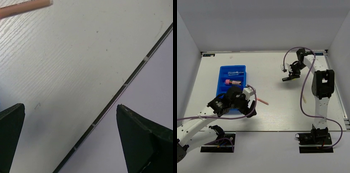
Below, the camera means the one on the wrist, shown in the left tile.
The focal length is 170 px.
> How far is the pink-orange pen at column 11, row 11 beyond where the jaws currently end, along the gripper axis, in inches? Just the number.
6.1
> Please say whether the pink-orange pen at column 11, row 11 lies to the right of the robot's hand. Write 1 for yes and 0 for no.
0
